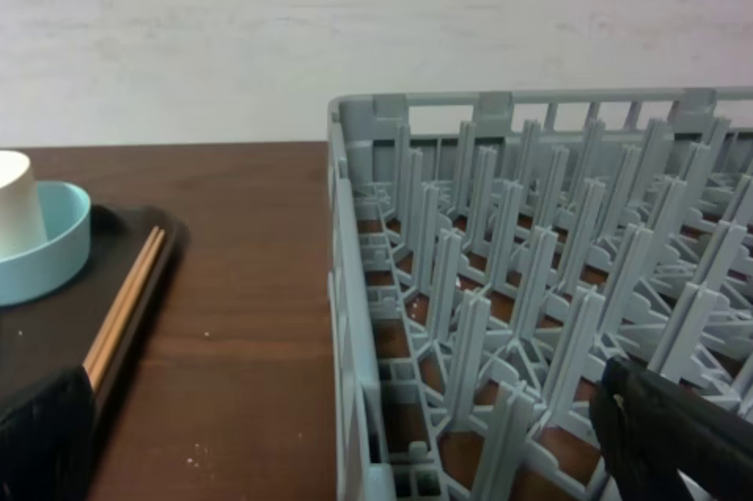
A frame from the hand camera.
Work out how far left or right the bowl near [10, 280] is from the claw. Give it in cm. 22.3 centimeters left
What's the depth of the bowl near [10, 280] in this frame in cm? 34.5 centimeters
